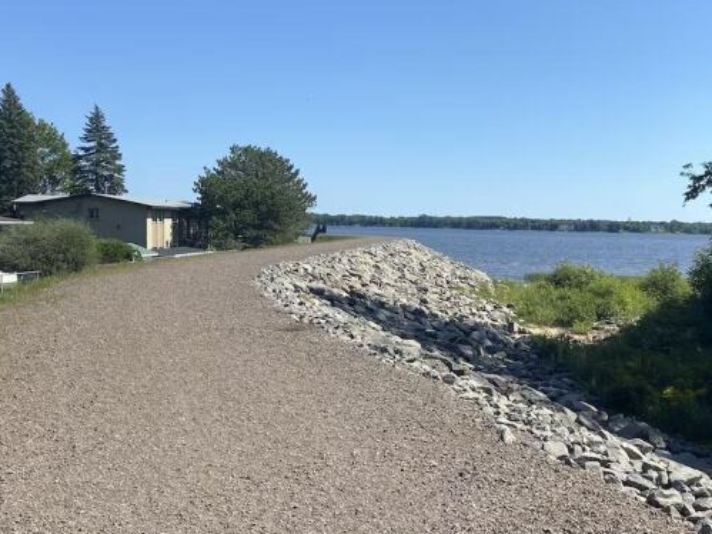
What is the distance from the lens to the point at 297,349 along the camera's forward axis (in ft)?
35.4

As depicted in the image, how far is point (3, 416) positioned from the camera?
7403mm

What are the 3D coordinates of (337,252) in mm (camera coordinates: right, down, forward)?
(-823, -686, 34248)

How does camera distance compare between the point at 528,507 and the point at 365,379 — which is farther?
the point at 365,379

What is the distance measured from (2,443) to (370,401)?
3504 millimetres

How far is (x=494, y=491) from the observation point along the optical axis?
5606mm

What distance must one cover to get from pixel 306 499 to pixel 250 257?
2384cm

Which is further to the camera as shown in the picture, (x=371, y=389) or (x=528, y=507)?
(x=371, y=389)

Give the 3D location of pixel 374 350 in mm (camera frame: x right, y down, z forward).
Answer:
(282, 1237, 11003)

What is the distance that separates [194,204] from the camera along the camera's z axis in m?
49.9

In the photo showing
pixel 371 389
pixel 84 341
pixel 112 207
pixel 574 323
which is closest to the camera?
pixel 371 389

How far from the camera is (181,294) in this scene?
16.4m

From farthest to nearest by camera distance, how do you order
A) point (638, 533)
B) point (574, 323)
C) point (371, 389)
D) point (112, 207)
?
point (112, 207)
point (574, 323)
point (371, 389)
point (638, 533)

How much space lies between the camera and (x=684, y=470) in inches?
284

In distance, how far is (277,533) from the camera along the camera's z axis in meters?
4.84

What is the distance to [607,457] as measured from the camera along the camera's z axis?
22.5 ft

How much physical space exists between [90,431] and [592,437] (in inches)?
198

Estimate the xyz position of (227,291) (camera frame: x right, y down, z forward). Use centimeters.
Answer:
(-287, 56, 1700)

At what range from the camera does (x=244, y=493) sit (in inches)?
216

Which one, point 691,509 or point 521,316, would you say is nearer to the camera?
point 691,509

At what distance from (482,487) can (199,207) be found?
44177 mm

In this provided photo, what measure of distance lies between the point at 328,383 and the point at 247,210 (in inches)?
1499

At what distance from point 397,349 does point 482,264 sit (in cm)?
4570
